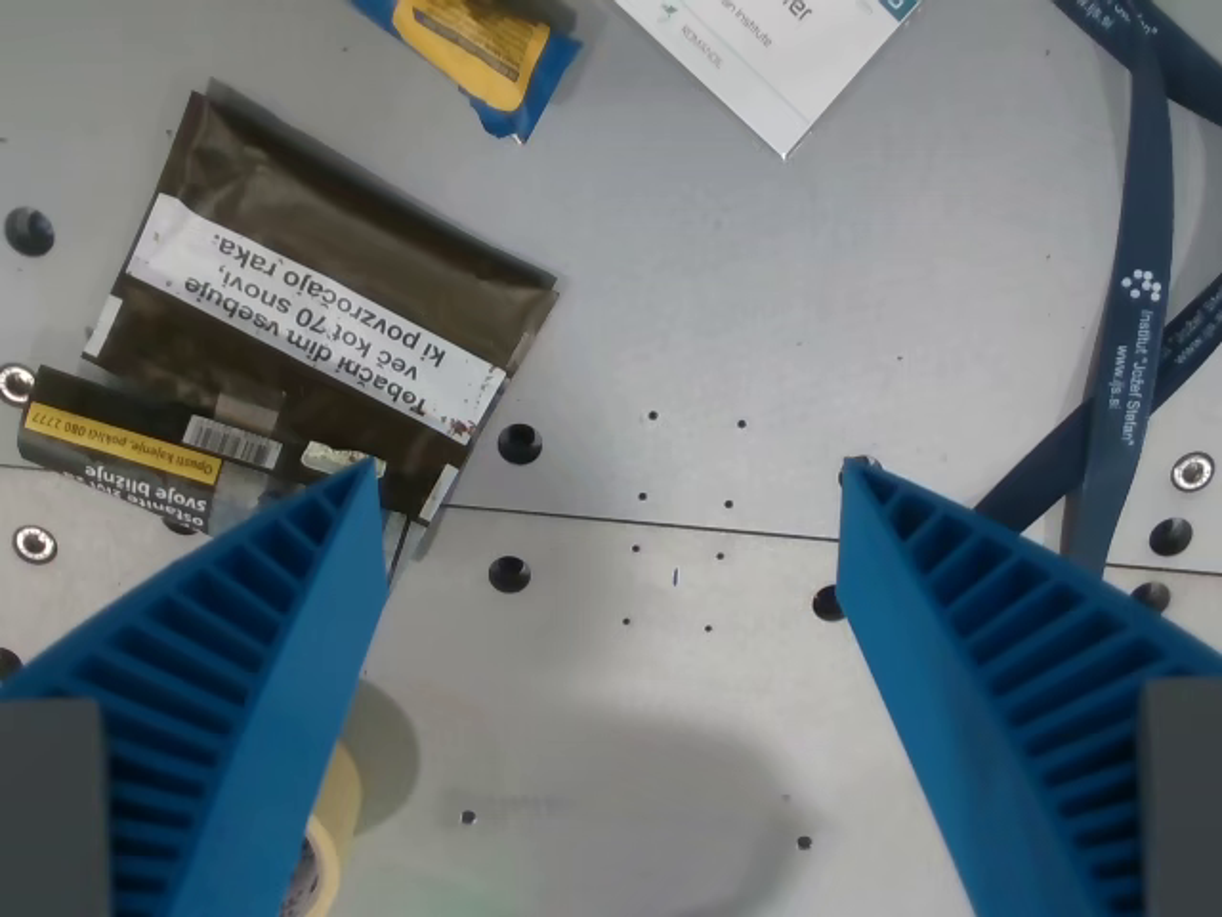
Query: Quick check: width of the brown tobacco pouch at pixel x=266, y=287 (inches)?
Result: roughly 5.6 inches
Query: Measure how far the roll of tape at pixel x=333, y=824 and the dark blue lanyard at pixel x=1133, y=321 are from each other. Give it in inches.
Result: roughly 14.8 inches
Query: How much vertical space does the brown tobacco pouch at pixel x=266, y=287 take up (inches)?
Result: roughly 0.7 inches
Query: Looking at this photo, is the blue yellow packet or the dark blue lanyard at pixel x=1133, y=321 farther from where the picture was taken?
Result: the dark blue lanyard
